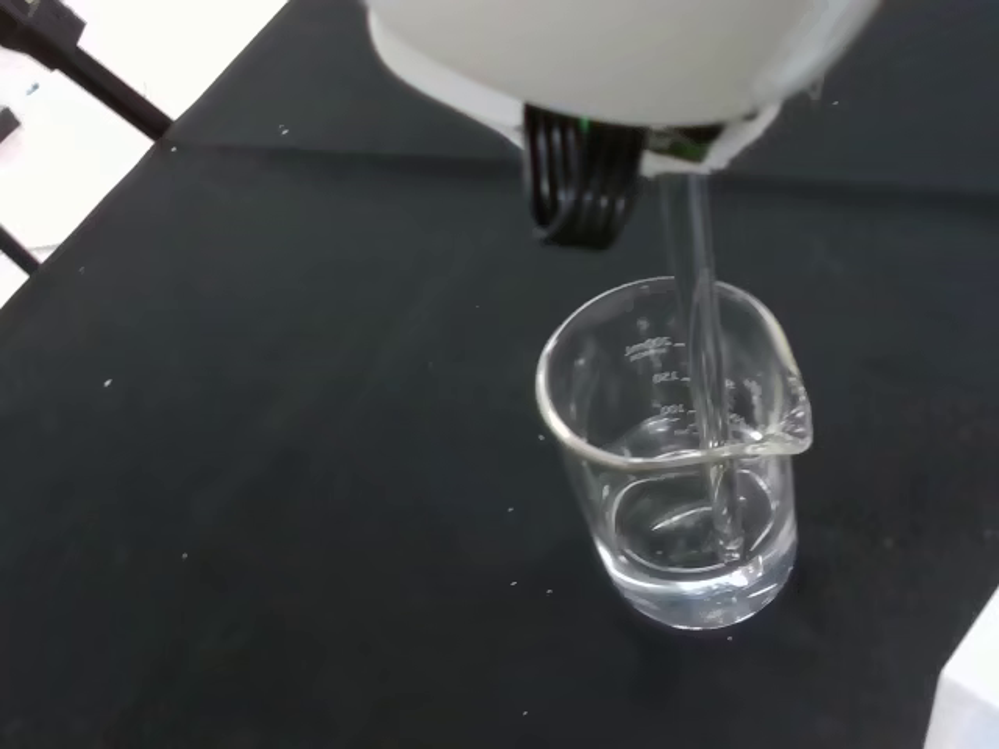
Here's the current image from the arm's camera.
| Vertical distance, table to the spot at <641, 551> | 5 cm |
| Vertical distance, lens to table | 29 cm |
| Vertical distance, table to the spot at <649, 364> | 6 cm |
